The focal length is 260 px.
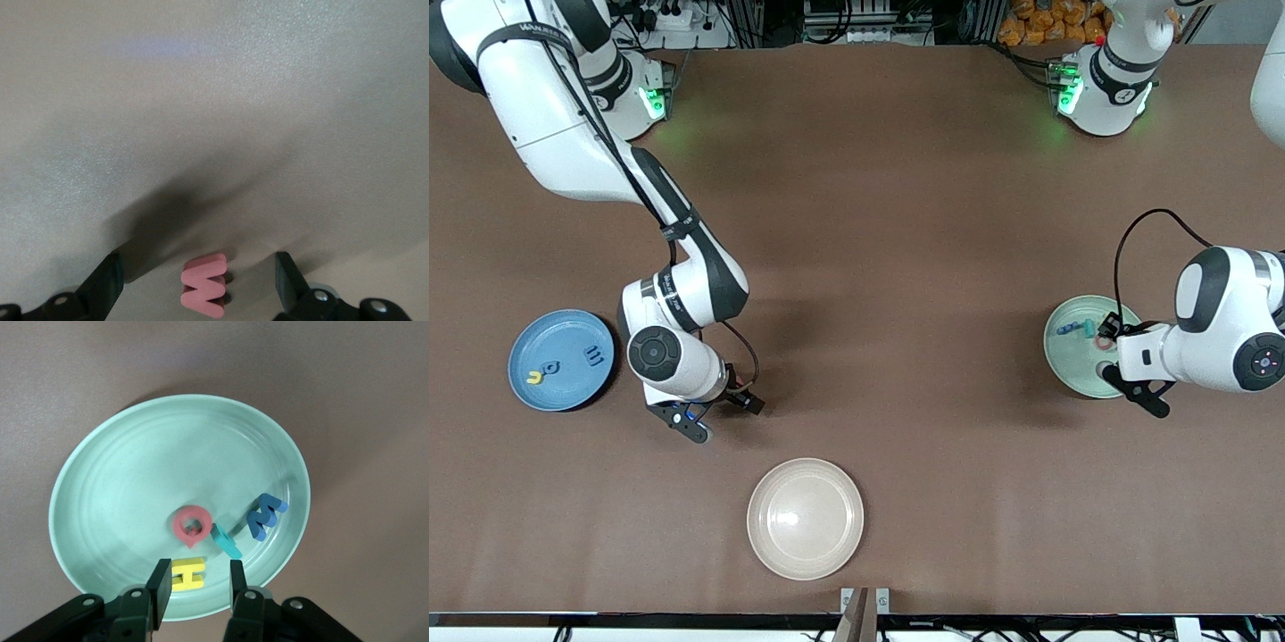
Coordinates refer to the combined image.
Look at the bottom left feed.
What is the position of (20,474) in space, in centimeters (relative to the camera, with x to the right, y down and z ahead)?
(-13.6, -0.6, 17.9)

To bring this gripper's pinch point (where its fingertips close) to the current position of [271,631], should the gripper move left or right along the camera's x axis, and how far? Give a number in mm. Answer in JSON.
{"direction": "right", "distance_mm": 33}

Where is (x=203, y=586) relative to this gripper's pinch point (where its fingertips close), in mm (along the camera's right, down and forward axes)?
(-3, 38, 89)

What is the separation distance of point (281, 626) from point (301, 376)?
0.591ft

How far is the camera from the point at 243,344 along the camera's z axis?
0.605ft

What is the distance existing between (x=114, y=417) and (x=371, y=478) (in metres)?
0.251

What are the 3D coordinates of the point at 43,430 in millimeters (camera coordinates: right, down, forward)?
(-116, -36, 172)

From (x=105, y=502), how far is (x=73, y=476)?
34 millimetres

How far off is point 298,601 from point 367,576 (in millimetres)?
283

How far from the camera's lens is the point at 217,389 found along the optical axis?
19.2 cm

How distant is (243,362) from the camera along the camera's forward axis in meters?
0.189

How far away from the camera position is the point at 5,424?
0.544 feet

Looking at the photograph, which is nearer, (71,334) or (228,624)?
(228,624)

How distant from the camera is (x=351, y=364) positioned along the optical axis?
0.212 metres

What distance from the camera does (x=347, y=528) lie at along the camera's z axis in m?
0.287

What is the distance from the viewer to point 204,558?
24.5cm

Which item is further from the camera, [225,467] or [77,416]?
[225,467]

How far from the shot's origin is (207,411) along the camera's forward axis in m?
0.183

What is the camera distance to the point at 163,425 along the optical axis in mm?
186

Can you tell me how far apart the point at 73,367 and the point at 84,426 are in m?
0.037

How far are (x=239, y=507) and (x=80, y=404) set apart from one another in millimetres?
148

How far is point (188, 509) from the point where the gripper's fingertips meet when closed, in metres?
0.070

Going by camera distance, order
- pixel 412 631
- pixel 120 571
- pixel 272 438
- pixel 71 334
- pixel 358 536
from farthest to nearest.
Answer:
pixel 412 631 > pixel 358 536 > pixel 120 571 > pixel 272 438 > pixel 71 334

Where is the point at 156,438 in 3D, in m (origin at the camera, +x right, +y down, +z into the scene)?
(-0.044, -0.034, 0.190)

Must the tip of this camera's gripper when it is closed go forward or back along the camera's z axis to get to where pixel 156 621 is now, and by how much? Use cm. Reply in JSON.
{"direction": "back", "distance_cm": 3.7}

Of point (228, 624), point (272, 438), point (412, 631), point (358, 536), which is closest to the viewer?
point (228, 624)

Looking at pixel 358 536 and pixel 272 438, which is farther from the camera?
pixel 358 536
